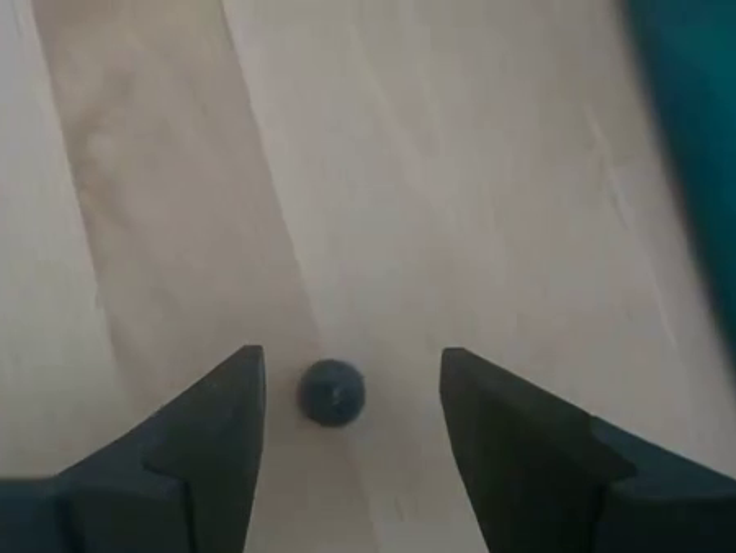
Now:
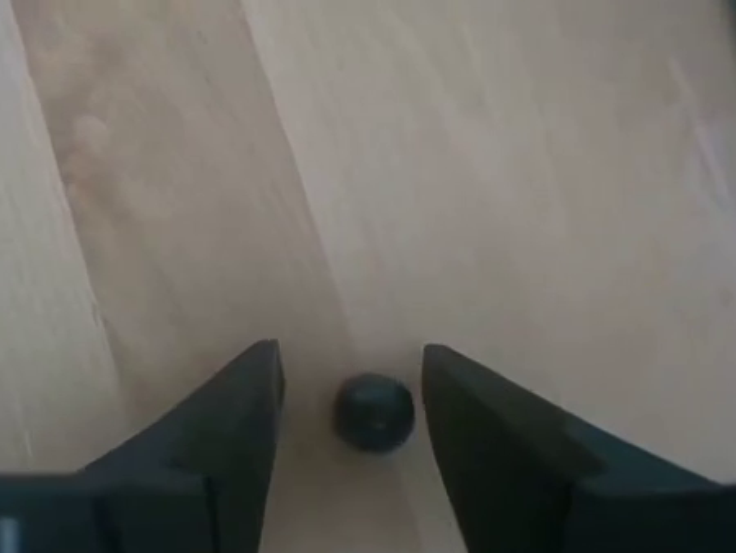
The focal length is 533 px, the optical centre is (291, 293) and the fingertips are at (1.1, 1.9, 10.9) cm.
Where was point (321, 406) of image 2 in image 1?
[288, 388]
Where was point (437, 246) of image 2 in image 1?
[391, 260]
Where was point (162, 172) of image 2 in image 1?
[161, 186]
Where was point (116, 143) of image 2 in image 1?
[124, 158]
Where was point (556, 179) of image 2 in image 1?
[492, 209]
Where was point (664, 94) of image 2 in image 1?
[582, 141]
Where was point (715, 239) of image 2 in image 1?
[620, 261]
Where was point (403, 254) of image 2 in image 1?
[362, 265]
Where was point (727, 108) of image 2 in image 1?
[633, 155]
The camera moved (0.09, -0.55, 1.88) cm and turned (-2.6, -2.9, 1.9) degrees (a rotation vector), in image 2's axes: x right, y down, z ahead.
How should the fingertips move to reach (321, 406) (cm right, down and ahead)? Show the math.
Same point in image 1: (288, 388)
Lens distortion: small
Without the rotation = (288, 388) rotated by (2.6, 2.9, -1.9) degrees = (318, 363)
Shift in y = 363 - 406 = -43 px
Pixels from centre = 363 - 293 = 70 px
Depth = (focal length × move down - pixels from centre × move ahead) / shift = (533 × (-0.55) - 70 × 1.88) / (-43) = (-293.15 - 131.6) / (-43) = -424.75 / (-43) = 9.9 cm
Right of the camera = (x - centre x) × depth / focal length = (321 - 291) × 9.9 / 533 = 0.6 cm
Down from the camera = (y - centre y) × depth / focal length = (406 - 293) × 9.9 / 533 = 2.1 cm
Offset = (right, down, depth) - fingertips = (0.6, 2.1, 9.9) - (1.1, 1.9, 10.9) = (-0.5, 0.2, -1.0) cm
Would closing now pinch that exact spot? yes
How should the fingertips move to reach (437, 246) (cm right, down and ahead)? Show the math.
Same point in image 1: (391, 260)
Lens distortion: small
Without the rotation = (391, 260) rotated by (2.6, 2.9, -1.9) degrees = (418, 231)
Shift in x = 418 - 437 = -19 px
Pixels from centre = 418 - 291 = 127 px
Depth = (focal length × move right - pixels from centre × move ahead) / shift = (533 × 0.09 - 127 × 1.88) / (-19) = (47.97 - 238.76) / (-19) = -190.79 / (-19) = 10.0 cm
Right of the camera = (x - centre x) × depth / focal length = (437 - 291) × 10.0 / 533 = 2.7 cm
Down from the camera = (y - centre y) × depth / focal length = (246 - 293) × 10.0 / 533 = -0.9 cm
Offset = (right, down, depth) - fingertips = (2.7, -0.9, 10.0) - (1.1, 1.9, 10.9) = (1.6, -2.8, -0.9) cm
Would closing now pinch that exact spot? no
